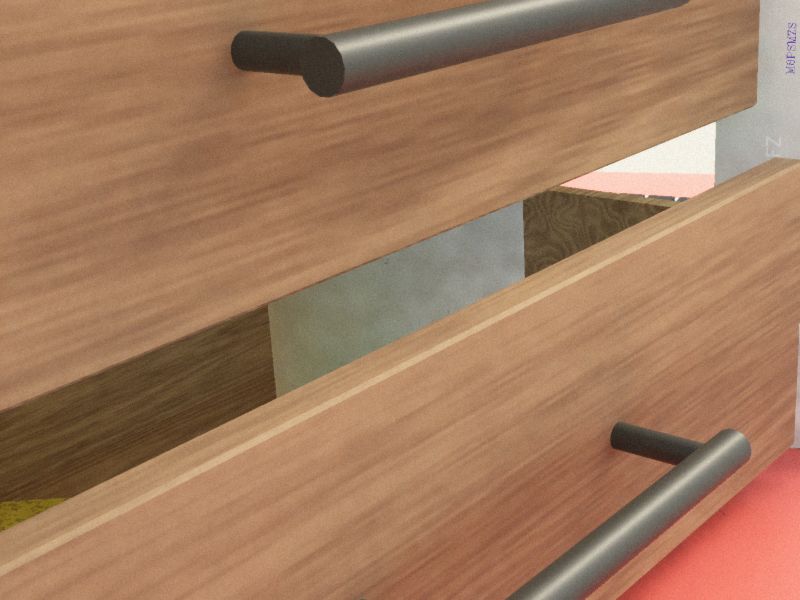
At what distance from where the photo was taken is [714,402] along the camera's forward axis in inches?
16.12

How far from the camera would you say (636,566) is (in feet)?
1.267

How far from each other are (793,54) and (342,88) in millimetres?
271

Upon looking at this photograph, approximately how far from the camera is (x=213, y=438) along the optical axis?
25.1 cm

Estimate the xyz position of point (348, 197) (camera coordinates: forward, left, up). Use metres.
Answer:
(0.287, 0.011, 0.023)

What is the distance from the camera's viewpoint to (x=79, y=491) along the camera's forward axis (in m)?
0.463

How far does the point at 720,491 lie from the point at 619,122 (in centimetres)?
13.3

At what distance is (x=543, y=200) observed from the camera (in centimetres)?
49.7

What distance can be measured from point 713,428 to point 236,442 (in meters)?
0.210

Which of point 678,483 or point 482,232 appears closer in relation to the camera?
point 678,483

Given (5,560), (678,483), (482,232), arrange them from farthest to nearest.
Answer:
(482,232) > (678,483) > (5,560)

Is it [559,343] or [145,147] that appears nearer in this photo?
[145,147]

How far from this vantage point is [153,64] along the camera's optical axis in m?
0.239

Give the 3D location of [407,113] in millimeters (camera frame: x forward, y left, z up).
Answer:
(298, -2, 43)

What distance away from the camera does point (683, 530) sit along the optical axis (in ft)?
1.338

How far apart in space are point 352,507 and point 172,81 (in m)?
0.097

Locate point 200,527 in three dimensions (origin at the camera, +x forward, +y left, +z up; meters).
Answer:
(0.242, 0.037, -0.043)

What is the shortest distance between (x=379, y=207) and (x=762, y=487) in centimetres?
24.0

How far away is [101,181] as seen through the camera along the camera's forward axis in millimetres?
234

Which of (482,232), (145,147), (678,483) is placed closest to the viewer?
(145,147)

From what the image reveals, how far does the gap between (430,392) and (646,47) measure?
0.143 m

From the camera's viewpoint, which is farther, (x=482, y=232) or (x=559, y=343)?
(x=482, y=232)

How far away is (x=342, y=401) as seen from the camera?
0.268 meters
